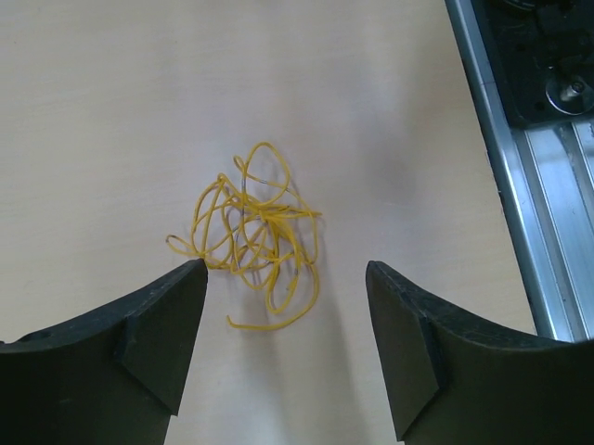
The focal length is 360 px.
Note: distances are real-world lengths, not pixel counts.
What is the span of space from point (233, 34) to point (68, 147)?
128mm

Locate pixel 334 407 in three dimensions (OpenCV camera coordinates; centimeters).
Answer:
(1.9, 9.7, 19.5)

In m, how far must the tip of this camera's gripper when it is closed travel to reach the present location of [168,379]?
0.060

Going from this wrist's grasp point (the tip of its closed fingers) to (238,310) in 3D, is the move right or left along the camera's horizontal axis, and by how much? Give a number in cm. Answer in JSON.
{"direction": "left", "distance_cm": 2.9}

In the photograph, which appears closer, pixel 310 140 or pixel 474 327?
pixel 474 327

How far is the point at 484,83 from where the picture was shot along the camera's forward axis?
0.227 meters

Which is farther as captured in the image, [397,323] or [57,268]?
[57,268]

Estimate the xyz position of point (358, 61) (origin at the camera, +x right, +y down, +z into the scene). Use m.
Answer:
(0.038, -0.106, 0.231)

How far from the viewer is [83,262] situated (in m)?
0.213

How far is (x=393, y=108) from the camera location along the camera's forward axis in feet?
0.738

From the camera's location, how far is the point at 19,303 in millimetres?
210

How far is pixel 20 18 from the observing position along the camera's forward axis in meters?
0.244

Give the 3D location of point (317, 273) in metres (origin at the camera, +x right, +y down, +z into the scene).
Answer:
(0.010, 0.026, 0.208)

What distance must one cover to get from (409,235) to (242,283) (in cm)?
10.0

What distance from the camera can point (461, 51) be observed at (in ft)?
0.766

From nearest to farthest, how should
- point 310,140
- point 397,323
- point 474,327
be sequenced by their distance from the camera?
point 474,327, point 397,323, point 310,140

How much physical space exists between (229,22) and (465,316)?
23.5 centimetres

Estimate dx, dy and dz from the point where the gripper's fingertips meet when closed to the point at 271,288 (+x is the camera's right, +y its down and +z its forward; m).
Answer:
(-0.010, 0.019, 0.057)

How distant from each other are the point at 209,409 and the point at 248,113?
0.571 ft

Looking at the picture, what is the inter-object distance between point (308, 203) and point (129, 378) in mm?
146

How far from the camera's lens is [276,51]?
0.769ft

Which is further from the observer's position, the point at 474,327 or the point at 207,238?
the point at 207,238

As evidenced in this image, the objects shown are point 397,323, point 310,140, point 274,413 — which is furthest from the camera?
point 310,140

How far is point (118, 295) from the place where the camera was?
0.209 metres

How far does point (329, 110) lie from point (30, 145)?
0.190 meters

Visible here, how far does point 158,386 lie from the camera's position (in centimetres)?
10.3

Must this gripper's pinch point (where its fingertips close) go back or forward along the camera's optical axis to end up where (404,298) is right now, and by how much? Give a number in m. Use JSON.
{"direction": "back", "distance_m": 0.048}
